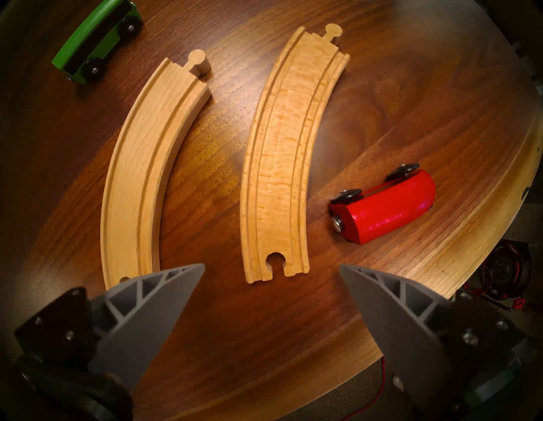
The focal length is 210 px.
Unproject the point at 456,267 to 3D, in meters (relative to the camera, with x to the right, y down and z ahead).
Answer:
(0.143, 0.043, 0.136)

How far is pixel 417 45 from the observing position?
5.08 inches

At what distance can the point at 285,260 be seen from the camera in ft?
0.432

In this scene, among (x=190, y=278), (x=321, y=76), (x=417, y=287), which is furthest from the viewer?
(x=321, y=76)

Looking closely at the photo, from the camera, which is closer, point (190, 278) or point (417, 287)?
point (417, 287)

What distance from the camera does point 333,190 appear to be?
0.442 feet

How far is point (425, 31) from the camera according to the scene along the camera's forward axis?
128mm

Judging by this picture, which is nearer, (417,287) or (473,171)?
(417,287)

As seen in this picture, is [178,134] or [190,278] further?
[178,134]

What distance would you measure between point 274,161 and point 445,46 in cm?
18.6

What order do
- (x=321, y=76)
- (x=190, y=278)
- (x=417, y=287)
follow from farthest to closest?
(x=321, y=76) → (x=190, y=278) → (x=417, y=287)

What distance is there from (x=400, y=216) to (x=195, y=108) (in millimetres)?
134

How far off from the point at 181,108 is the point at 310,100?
81mm

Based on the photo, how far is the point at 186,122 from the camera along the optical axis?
4.96 inches

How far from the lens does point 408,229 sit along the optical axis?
13.6 cm

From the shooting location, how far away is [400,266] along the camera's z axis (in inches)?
5.37

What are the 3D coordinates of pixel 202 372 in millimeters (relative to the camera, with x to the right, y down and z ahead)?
(-53, 123, 140)

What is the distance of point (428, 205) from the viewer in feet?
0.338

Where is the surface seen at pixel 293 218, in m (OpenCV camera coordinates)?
(0.014, 0.005, 0.125)

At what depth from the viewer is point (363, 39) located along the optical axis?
0.424 ft

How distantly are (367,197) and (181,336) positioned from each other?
15.5 cm

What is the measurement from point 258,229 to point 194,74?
110 millimetres

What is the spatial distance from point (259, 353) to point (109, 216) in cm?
14.1
